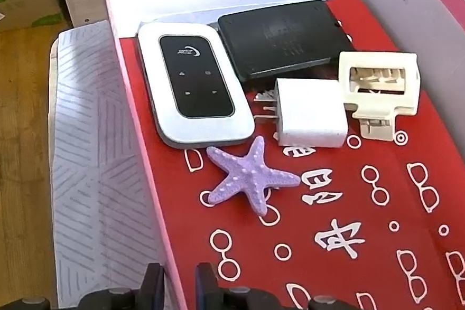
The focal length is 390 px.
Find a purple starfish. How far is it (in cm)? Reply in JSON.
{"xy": [249, 177], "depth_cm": 20.3}
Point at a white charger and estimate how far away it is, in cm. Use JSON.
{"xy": [310, 105], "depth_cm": 21.3}
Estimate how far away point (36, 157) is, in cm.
103.5
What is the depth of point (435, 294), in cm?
17.7
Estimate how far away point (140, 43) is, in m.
0.248
